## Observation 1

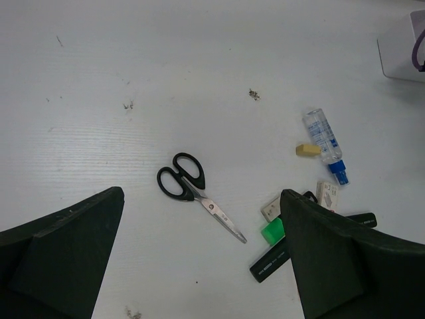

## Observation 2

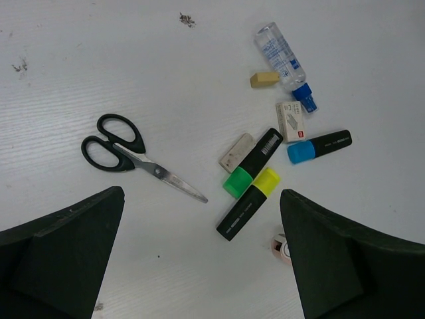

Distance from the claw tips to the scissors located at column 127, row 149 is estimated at 17.5 cm.
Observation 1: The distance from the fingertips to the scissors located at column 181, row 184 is 21.0 cm.
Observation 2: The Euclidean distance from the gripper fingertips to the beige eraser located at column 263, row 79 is 23.3 cm.
